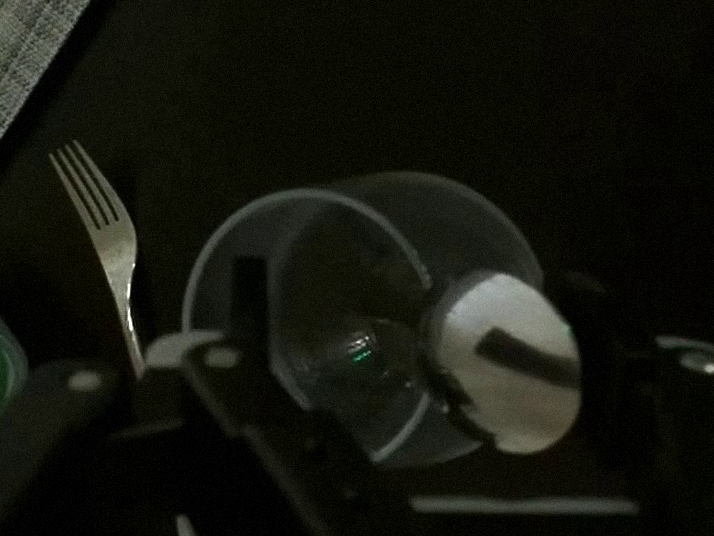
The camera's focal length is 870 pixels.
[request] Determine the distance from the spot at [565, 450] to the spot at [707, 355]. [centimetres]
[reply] Approx. 16.9 centimeters
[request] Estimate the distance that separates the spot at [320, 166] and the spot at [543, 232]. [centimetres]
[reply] Approx. 8.6 centimeters
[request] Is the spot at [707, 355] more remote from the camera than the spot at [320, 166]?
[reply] No
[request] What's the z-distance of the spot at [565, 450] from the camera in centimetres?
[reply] Approx. 29.8 centimeters
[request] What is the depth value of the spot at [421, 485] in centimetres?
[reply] Approx. 31.4 centimeters
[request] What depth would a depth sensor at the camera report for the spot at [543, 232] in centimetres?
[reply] Approx. 30.1 centimeters
